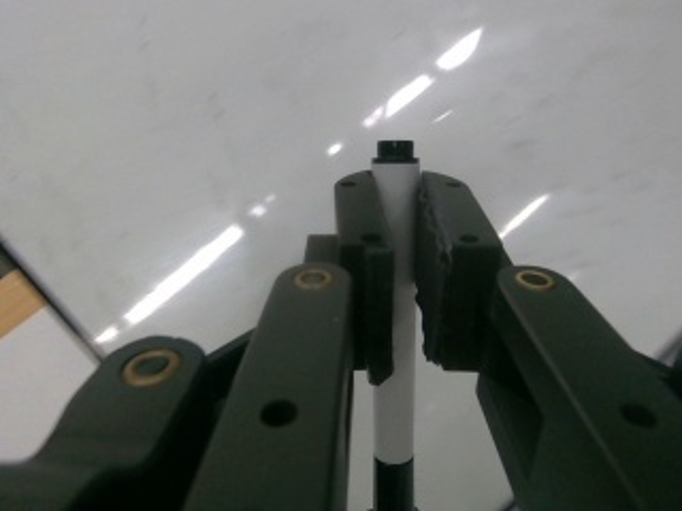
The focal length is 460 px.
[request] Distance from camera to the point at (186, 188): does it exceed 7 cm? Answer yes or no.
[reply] Yes
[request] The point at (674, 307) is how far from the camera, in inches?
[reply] 6.7
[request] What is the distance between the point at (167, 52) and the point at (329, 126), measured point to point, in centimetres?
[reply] 5.8
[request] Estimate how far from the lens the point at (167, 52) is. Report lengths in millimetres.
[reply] 154
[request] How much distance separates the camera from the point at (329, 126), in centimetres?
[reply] 16.0
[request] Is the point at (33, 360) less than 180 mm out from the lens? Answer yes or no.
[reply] No
